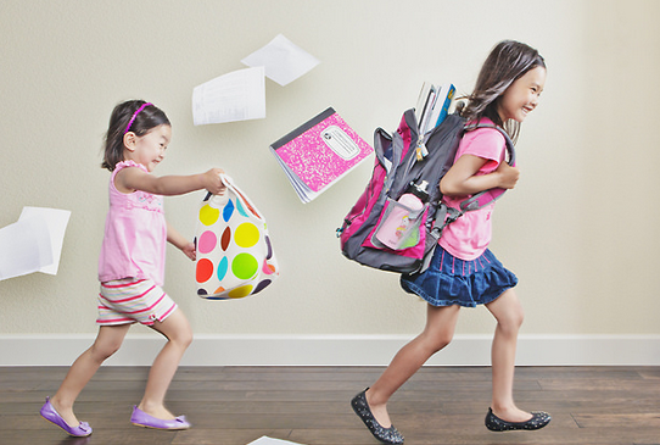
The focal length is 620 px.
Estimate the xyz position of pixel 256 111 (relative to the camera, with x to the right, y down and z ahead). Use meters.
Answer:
(-0.27, -0.40, 2.24)

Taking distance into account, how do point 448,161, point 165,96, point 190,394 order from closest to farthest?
1. point 448,161
2. point 190,394
3. point 165,96

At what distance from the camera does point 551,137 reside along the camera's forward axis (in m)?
2.33

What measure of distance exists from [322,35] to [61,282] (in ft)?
4.56

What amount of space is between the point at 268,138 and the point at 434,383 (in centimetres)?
109

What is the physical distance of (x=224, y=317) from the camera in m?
2.39

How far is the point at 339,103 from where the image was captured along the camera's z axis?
2358 millimetres

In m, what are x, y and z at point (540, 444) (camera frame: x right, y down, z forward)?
(0.52, 0.55, 1.53)

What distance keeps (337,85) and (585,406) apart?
139cm

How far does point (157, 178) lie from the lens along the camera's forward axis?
1594 mm

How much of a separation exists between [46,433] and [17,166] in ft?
3.85

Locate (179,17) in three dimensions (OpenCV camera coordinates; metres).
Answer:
(-0.58, -0.79, 2.37)

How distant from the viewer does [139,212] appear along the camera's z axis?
5.69 ft

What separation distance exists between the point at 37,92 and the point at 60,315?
0.88 m

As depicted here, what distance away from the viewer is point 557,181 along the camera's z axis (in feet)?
7.66

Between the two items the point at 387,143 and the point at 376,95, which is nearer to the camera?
the point at 387,143

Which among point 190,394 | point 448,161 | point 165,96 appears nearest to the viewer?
point 448,161

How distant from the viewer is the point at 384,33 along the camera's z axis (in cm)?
234

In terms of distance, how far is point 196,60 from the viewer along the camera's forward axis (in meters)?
2.37

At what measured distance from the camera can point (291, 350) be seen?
2.37 m

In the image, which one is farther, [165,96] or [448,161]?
[165,96]

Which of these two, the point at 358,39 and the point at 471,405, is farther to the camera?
the point at 358,39

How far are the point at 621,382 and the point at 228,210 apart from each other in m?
1.46
